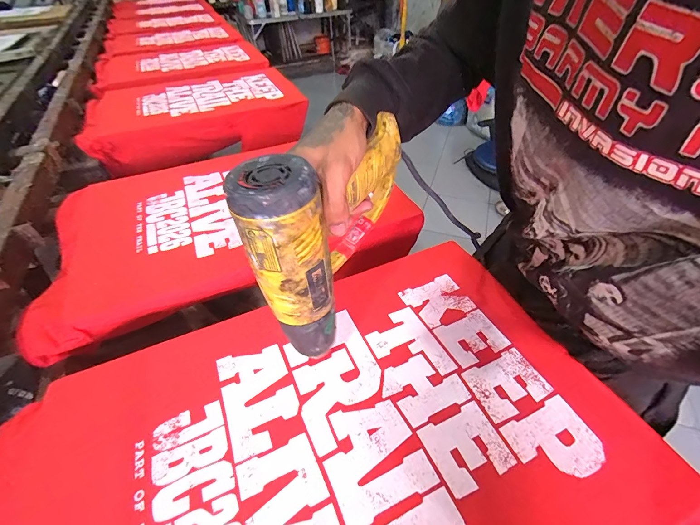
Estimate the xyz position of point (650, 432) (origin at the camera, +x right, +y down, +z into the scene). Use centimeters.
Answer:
(31.5, 17.8, 34.2)

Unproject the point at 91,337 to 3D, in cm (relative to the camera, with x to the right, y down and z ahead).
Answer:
(-37.9, 10.9, 47.9)

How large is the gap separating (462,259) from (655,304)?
0.302 meters

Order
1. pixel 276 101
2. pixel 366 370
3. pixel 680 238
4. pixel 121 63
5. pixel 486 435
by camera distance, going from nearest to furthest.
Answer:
pixel 680 238, pixel 486 435, pixel 366 370, pixel 276 101, pixel 121 63

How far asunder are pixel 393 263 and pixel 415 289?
63mm

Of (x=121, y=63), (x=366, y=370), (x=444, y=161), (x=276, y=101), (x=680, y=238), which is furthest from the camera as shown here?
(x=444, y=161)

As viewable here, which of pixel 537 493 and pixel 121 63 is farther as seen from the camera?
pixel 121 63

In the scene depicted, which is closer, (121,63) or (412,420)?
(412,420)

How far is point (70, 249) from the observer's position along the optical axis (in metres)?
0.604

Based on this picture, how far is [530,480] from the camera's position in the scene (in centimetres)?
31.9

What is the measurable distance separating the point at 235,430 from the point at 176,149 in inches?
34.81

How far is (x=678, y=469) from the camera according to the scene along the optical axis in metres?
0.320

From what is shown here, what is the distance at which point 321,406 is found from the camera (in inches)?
14.74

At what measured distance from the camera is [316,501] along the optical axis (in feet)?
1.023

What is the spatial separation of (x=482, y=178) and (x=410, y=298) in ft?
6.495

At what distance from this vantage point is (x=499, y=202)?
2.049 m

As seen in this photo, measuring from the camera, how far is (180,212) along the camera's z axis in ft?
2.082

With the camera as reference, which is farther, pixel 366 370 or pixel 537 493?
pixel 366 370

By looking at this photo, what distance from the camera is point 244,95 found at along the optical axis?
3.479 ft

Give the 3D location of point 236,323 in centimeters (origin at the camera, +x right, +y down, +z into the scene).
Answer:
(-15.7, 8.4, 45.5)

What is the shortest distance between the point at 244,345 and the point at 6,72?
5.167 ft

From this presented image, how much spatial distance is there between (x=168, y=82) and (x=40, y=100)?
1.205ft

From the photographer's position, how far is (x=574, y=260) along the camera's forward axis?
0.320 meters
